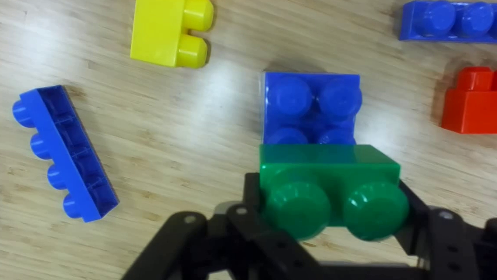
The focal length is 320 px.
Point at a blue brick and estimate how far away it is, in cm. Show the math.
Position in the image: (312, 100)
Edges: (264, 107), (358, 109)
Span in pixels = sqrt((358 - 264)^2 + (109 - 107)^2) = 94 px
Real span ≈ 6.0 cm
Distance from the camera = focal length * real span / span in pixels = 320 * 6.0 / 94 = 20.4 cm
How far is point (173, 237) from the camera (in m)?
0.103
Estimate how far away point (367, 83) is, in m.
0.307
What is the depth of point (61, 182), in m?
0.300
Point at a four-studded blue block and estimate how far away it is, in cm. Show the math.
Position in the image: (43, 109)
Edges: (33, 90), (95, 219)
Span in pixels = sqrt((95 - 33)^2 + (219 - 90)^2) = 143 px
Real span ≈ 12.5 cm
Distance from the camera = focal length * real span / span in pixels = 320 * 12.5 / 143 = 28.0 cm
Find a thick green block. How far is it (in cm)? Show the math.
Position in the image: (330, 184)
Edges: (261, 191), (402, 193)
Span in pixels = sqrt((402 - 261)^2 + (193 - 191)^2) = 141 px
Real span ≈ 6.0 cm
Distance from the camera = focal length * real span / span in pixels = 320 * 6.0 / 141 = 13.6 cm
